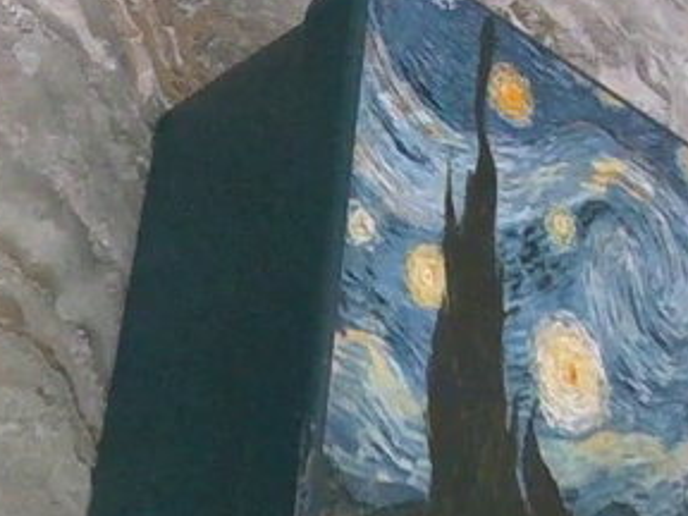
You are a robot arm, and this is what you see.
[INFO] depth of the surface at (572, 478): 17 centimeters
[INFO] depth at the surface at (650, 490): 19 centimeters
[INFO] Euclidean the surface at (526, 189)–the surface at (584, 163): 2 centimeters
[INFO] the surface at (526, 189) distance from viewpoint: 18 centimeters
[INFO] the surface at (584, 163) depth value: 20 centimeters
